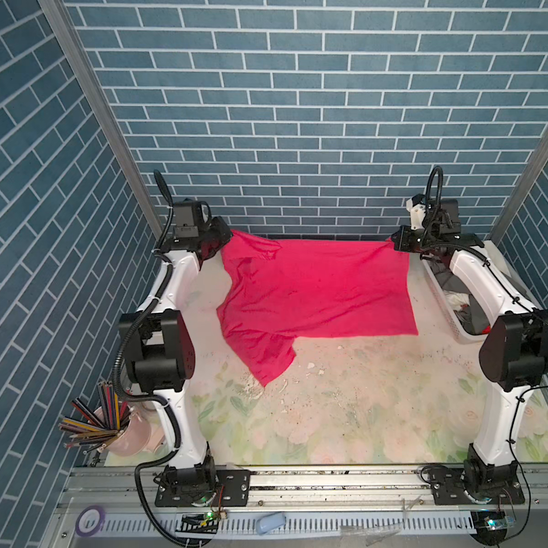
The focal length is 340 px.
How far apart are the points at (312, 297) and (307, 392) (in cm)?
32.3
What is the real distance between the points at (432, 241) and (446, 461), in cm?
52.3
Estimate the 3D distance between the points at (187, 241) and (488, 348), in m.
0.608
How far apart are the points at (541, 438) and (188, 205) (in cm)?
100.7
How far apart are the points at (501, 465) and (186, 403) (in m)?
0.607
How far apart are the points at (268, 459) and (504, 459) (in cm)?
50.4
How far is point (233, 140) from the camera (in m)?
0.948
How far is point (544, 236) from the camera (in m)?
0.983
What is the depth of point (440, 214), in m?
0.725
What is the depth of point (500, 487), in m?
0.692
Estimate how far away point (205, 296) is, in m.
1.096
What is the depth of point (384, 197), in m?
1.099
